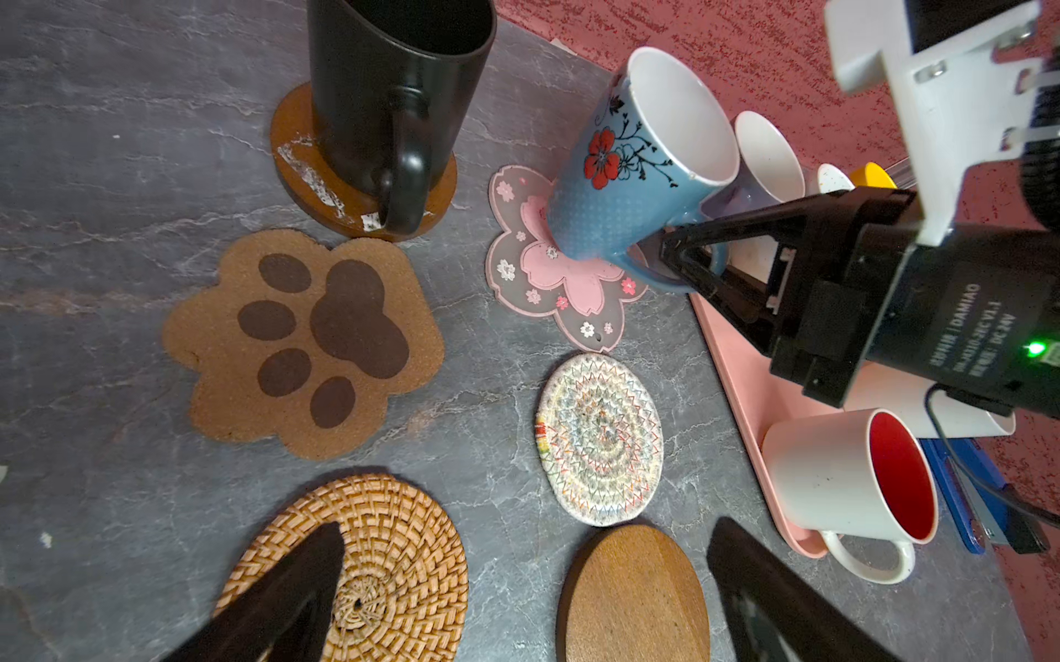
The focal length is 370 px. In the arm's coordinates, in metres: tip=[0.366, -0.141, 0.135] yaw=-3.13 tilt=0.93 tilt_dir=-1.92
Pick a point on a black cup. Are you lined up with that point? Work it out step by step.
Black cup: pixel (395, 53)
Spot straight below the gripper: (422, 516)
Error right in the image ≈ -0.047 m
Error up in the image ≈ 0.163 m
Image right, in the arm's axes = (cos(yaw), sin(yaw)) = (cos(-3.13), sin(-3.13)) = (-1.000, -0.012)
Image up, in the arm's axes = (-sin(yaw), cos(yaw)) = (0.012, -1.000)
Move = error right × image right + error up × image up = -0.047 × (-1.000, -0.012) + 0.163 × (0.012, -1.000) = (0.049, -0.162) m
Target = tip + move = (0.366, -0.141) + (0.049, -0.162) = (0.415, -0.303) m
Length of the move = √(0.049² + (-0.162)²) = 0.169 m
Lined up (within 0.02 m)? 0.169 ≥ 0.02, so no
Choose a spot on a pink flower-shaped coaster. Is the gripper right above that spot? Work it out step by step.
Pink flower-shaped coaster: pixel (539, 281)
Spot straight below the gripper: (422, 516)
Error right in the image ≈ 0.071 m
Error up in the image ≈ 0.144 m
Image right, in the arm's axes = (cos(yaw), sin(yaw)) = (cos(-3.13), sin(-3.13)) = (-1.000, -0.012)
Image up, in the arm's axes = (-sin(yaw), cos(yaw)) = (0.012, -1.000)
Move = error right × image right + error up × image up = 0.071 × (-1.000, -0.012) + 0.144 × (0.012, -1.000) = (-0.069, -0.145) m
Target = tip + move = (0.366, -0.141) + (-0.069, -0.145) = (0.297, -0.286) m
Length of the move = √((-0.069)² + (-0.145)²) = 0.161 m
Lined up (within 0.02 m)? 0.161 ≥ 0.02, so no
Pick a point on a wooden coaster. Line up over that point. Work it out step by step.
Wooden coaster: pixel (337, 205)
Spot straight below the gripper: (422, 516)
Error right in the image ≈ -0.066 m
Error up in the image ≈ 0.156 m
Image right, in the arm's axes = (cos(yaw), sin(yaw)) = (cos(-3.13), sin(-3.13)) = (-1.000, -0.012)
Image up, in the arm's axes = (-sin(yaw), cos(yaw)) = (0.012, -1.000)
Move = error right × image right + error up × image up = -0.066 × (-1.000, -0.012) + 0.156 × (0.012, -1.000) = (0.068, -0.155) m
Target = tip + move = (0.366, -0.141) + (0.068, -0.155) = (0.434, -0.296) m
Length of the move = √(0.068² + (-0.155)²) = 0.169 m
Lined up before moving (within 0.02 m)? 0.169 ≥ 0.02, so no
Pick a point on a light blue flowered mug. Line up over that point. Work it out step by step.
Light blue flowered mug: pixel (657, 153)
Spot straight below the gripper: (422, 516)
Error right in the image ≈ 0.070 m
Error up in the image ≈ 0.148 m
Image right, in the arm's axes = (cos(yaw), sin(yaw)) = (cos(-3.13), sin(-3.13)) = (-1.000, -0.012)
Image up, in the arm's axes = (-sin(yaw), cos(yaw)) = (0.012, -1.000)
Move = error right × image right + error up × image up = 0.070 × (-1.000, -0.012) + 0.148 × (0.012, -1.000) = (-0.068, -0.149) m
Target = tip + move = (0.366, -0.141) + (-0.068, -0.149) = (0.298, -0.290) m
Length of the move = √((-0.068)² + (-0.149)²) = 0.164 m
Lined up before moving (within 0.02 m)? 0.164 ≥ 0.02, so no
